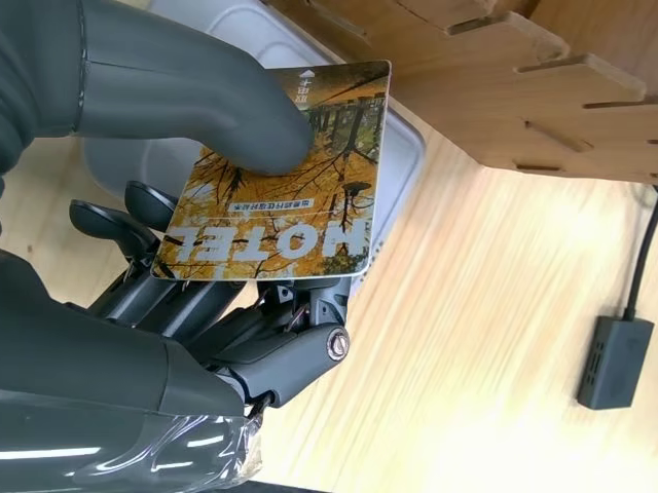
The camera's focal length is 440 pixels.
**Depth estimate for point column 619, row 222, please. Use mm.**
414

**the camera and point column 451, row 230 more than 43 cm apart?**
no

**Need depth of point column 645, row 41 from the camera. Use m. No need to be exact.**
0.16

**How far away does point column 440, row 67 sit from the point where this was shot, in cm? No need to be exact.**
18

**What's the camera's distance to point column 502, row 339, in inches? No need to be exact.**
14

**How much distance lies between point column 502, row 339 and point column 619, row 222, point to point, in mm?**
175

